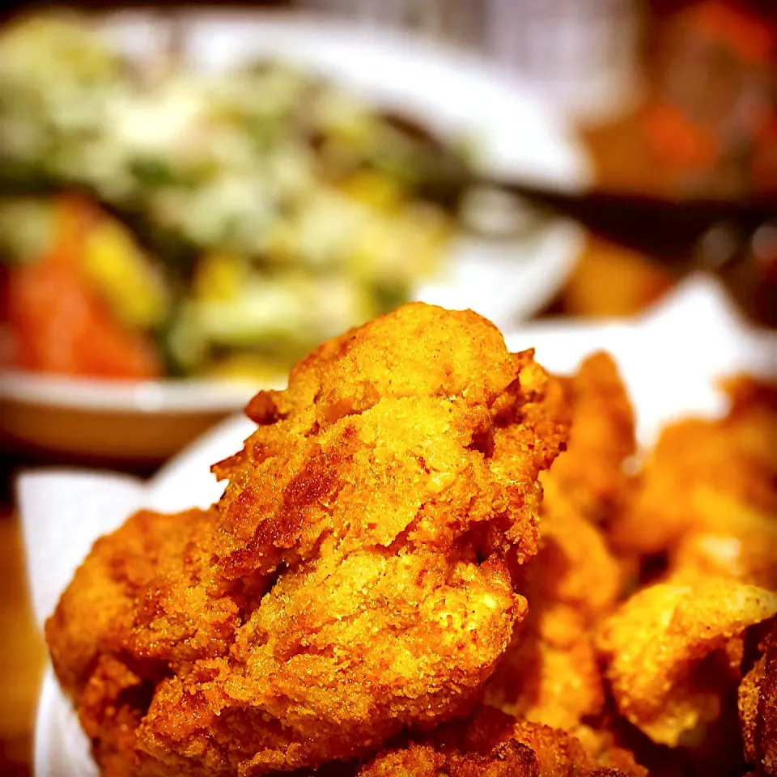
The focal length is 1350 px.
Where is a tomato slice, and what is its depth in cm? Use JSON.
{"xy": [71, 312], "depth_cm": 42.8}
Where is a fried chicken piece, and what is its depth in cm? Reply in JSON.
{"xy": [570, 561], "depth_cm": 26.3}
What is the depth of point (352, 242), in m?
0.499
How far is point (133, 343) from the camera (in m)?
0.442
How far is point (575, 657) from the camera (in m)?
0.250
